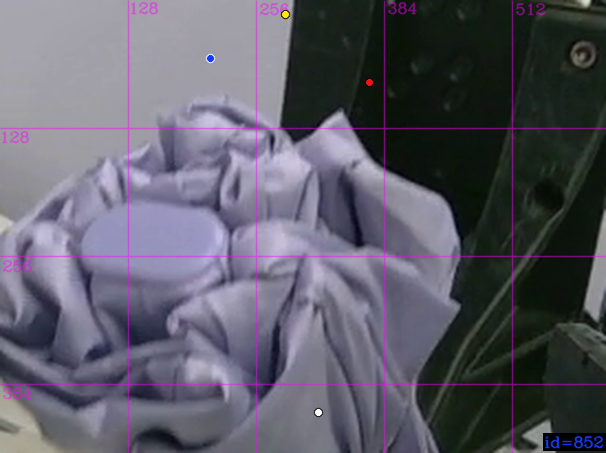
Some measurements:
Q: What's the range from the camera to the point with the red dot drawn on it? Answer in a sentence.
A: I'd say 9.4 inches.
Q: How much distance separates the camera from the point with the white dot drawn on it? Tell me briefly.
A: Roughly 5.4 inches from the viewpoint.
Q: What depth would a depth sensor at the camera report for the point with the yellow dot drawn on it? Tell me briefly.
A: Depth: 29.9 inches.
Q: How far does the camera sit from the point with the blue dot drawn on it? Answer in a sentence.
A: That's 30.9 inches.
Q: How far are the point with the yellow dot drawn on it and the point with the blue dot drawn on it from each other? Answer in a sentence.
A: It comes to 2.9 inches.
